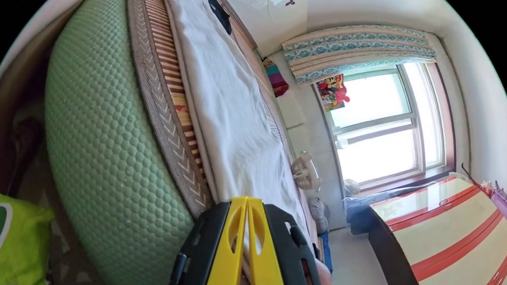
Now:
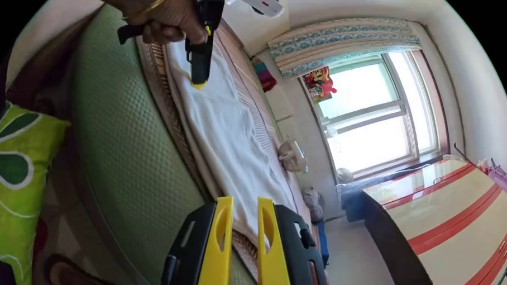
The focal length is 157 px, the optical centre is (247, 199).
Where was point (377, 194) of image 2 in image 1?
[382, 210]
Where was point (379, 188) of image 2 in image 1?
[385, 205]
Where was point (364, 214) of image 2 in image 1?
[368, 229]
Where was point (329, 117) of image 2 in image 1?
[341, 126]
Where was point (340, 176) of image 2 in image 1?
[347, 188]
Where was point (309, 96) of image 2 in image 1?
[322, 104]
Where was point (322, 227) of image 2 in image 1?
[326, 239]
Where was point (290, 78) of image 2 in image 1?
[304, 84]
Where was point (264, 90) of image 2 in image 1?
[275, 95]
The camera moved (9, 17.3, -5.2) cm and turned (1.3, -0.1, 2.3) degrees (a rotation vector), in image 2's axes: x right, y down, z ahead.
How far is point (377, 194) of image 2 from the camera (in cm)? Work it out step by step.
Same point in image 1: (382, 210)
Lens distortion: too large to triangulate
Depth by eye ≈ 148.7 cm
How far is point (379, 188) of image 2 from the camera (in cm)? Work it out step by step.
Same point in image 1: (385, 205)
Lens distortion: too large to triangulate
Depth by eye ≈ 156.3 cm
